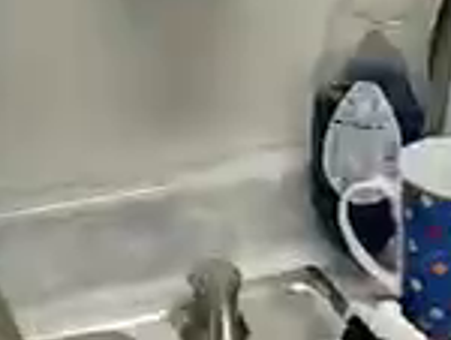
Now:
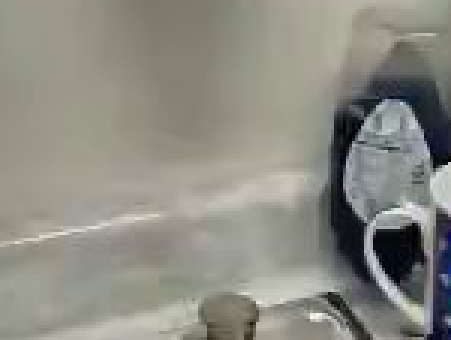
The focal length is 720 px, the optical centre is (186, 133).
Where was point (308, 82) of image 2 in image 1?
[288, 67]
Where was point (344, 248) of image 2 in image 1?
[322, 220]
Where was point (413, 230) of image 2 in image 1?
[385, 203]
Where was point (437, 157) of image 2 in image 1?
[407, 135]
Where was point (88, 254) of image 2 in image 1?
[86, 225]
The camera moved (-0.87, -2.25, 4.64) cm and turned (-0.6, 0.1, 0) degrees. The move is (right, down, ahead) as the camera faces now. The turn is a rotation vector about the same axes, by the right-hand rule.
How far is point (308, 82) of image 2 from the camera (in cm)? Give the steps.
In image 1: (288, 67)
Lens distortion: small
With the camera's turn undone = (288, 67) rotated by (0.6, -0.1, 0) degrees = (287, 59)
Shift in y = 59 - 82 = -23 px
Pixels from centre = 59 - 133 = -74 px
Depth = (focal length · move down - pixels from centre · move ahead) / shift = (720 · (-2.25) - (-74) · 4.64) / (-23) = (-1620 - (-343.36)) / (-23) = -1276.64 / (-23) = 55.5 cm
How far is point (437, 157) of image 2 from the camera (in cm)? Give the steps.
In image 1: (407, 135)
Lens distortion: small
With the camera's turn undone = (407, 135) rotated by (0.6, -0.1, 0) degrees = (406, 127)
Shift in x = 406 - 437 = -31 px
Pixels from centre = 406 - 186 = 220 px
Depth = (focal length · move right - pixels from centre · move ahead) / shift = (720 · (-0.87) - 220 · 4.64) / (-31) = (-626.4 - 1020.8) / (-31) = -1647.2 / (-31) = 53.1 cm
